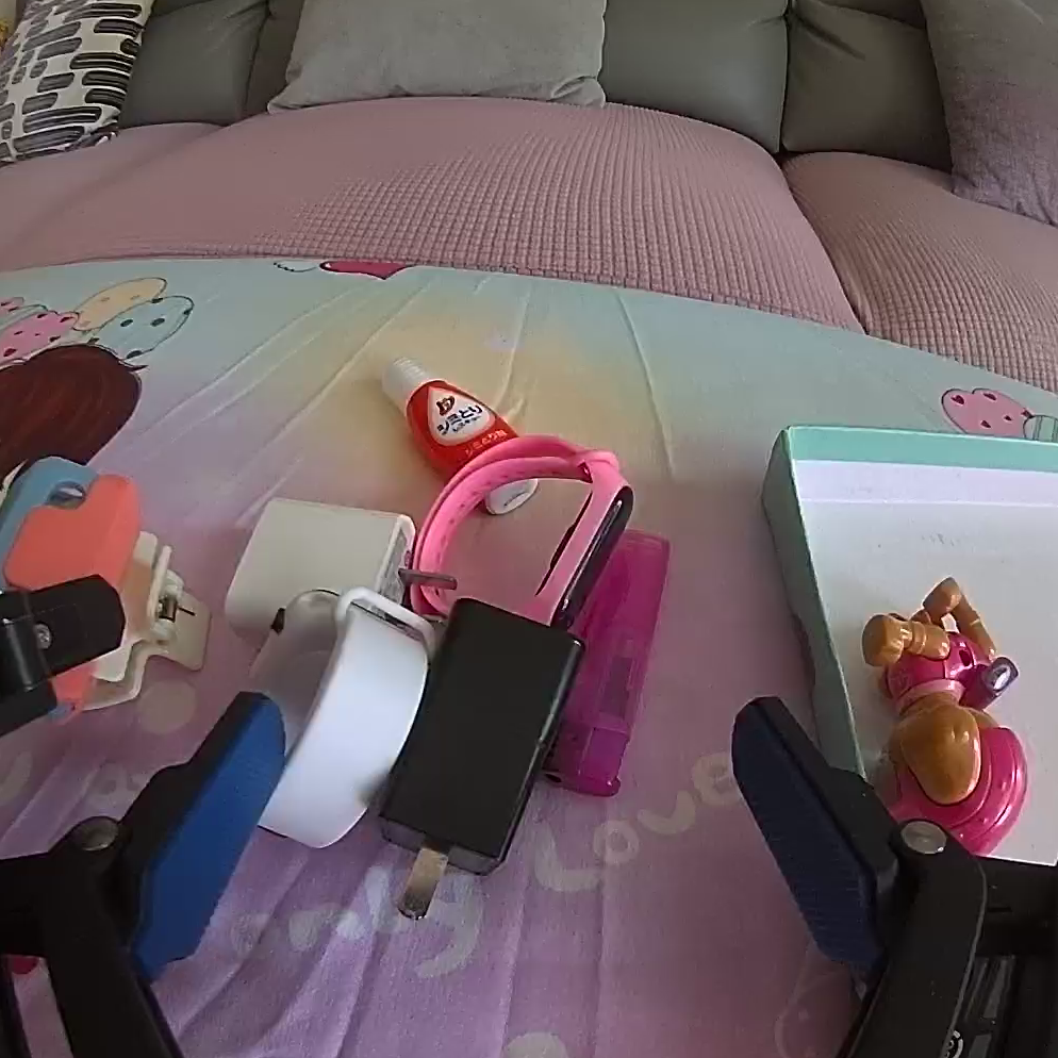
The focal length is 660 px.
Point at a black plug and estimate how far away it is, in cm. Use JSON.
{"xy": [485, 725], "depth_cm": 12.4}
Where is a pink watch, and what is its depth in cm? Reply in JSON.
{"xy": [523, 525], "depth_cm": 20.7}
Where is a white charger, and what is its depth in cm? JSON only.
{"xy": [316, 561], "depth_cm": 16.6}
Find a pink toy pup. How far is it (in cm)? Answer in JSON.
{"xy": [942, 716], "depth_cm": 11.0}
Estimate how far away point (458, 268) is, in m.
0.34
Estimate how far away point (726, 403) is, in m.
0.24
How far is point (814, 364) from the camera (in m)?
0.27
